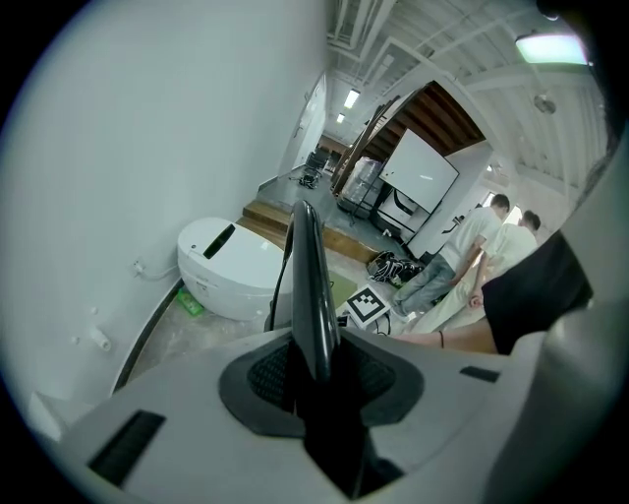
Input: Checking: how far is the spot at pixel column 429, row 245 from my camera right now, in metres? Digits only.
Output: 2.26
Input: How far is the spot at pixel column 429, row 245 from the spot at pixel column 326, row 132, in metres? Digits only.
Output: 5.59
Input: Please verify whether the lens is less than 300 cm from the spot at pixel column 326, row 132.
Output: no
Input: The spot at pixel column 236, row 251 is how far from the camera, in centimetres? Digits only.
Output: 74
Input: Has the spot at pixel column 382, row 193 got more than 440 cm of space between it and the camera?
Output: no
